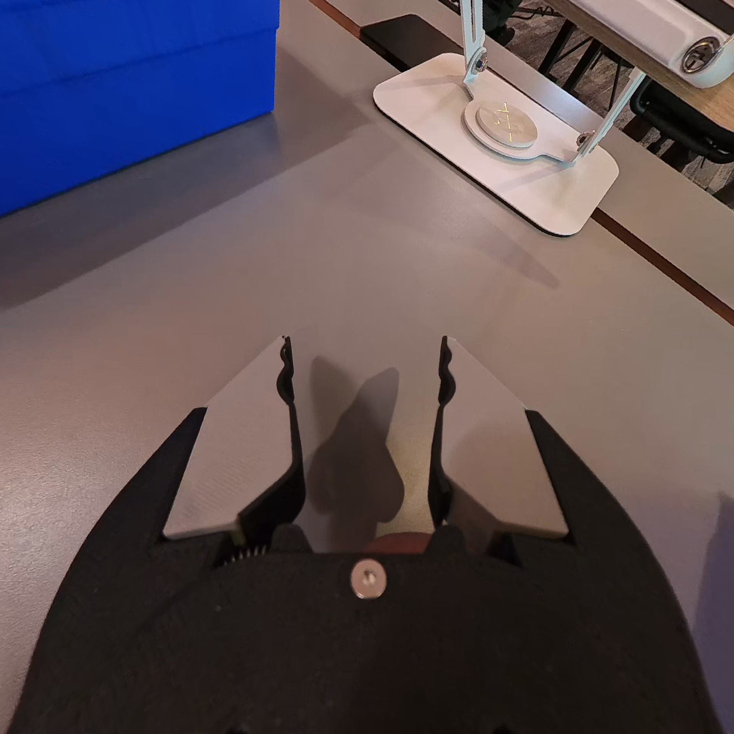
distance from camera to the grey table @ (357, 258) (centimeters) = 21.0
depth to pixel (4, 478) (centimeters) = 12.8
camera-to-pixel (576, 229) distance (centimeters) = 26.4
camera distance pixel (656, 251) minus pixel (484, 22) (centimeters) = -149.1
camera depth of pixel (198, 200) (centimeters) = 20.3
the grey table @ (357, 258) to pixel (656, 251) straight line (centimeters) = 28.2
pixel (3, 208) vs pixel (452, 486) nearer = pixel (452, 486)
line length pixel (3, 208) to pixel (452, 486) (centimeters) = 26.1
